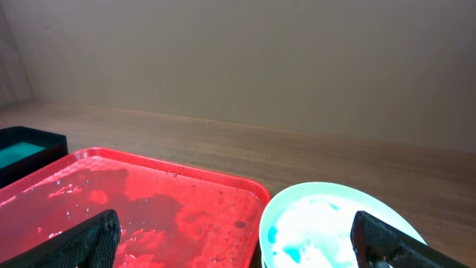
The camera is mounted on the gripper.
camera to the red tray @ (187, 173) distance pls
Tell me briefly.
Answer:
The depth is 43.1 centimetres.
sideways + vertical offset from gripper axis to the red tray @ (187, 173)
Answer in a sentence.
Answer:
It's 8.9 centimetres left and 17.3 centimetres down in the gripper's frame.
